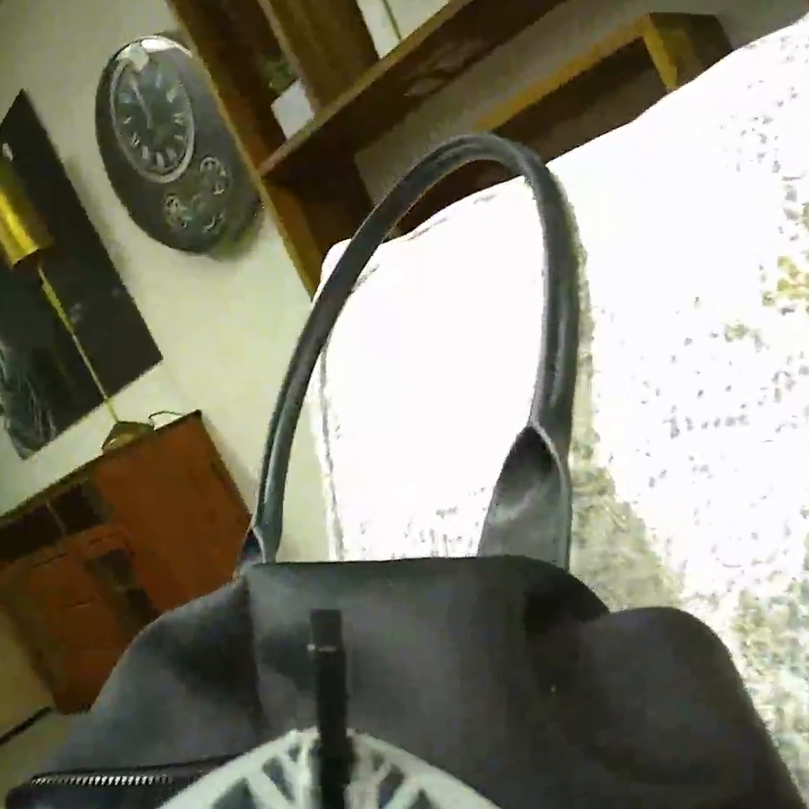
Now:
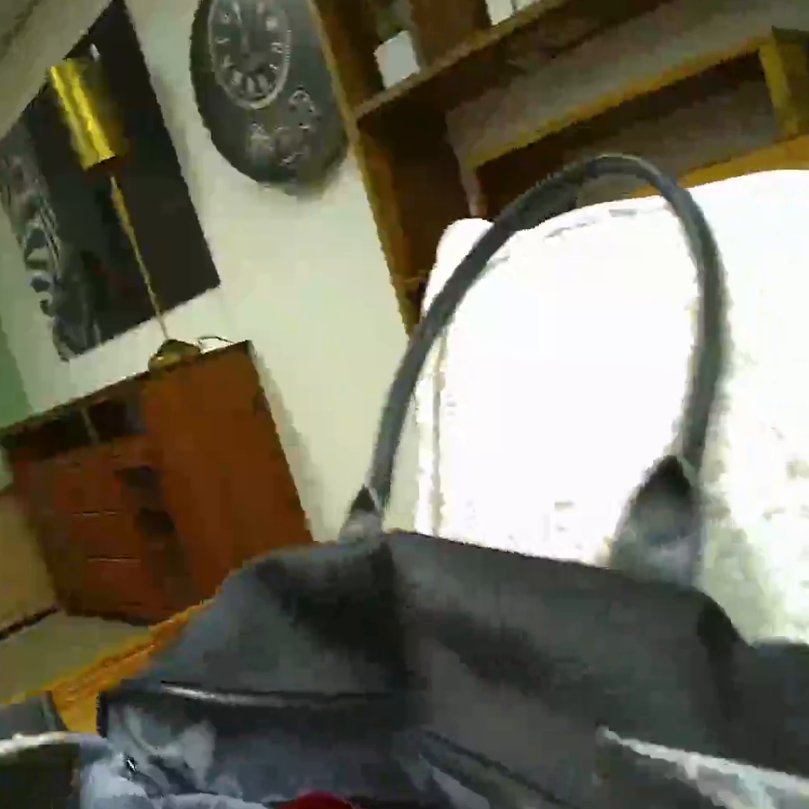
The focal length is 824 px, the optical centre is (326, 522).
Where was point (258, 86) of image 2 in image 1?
[167, 159]
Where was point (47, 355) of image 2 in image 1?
[7, 456]
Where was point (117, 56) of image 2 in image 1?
[29, 152]
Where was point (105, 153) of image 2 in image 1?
[29, 247]
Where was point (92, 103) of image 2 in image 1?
[10, 201]
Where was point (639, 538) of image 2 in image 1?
[508, 527]
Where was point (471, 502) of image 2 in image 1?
[364, 526]
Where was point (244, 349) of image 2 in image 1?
[195, 420]
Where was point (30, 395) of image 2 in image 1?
out of view
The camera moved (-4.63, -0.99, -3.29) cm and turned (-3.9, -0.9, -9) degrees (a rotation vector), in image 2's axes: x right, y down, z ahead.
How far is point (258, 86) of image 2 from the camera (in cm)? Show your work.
Match in image 1: (167, 159)
Lens distortion: too large to triangulate
Depth by eye ~ 220.9 cm
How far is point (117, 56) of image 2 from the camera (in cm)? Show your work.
Match in image 1: (29, 152)
Lens distortion: too large to triangulate
Depth by eye ~ 267.2 cm
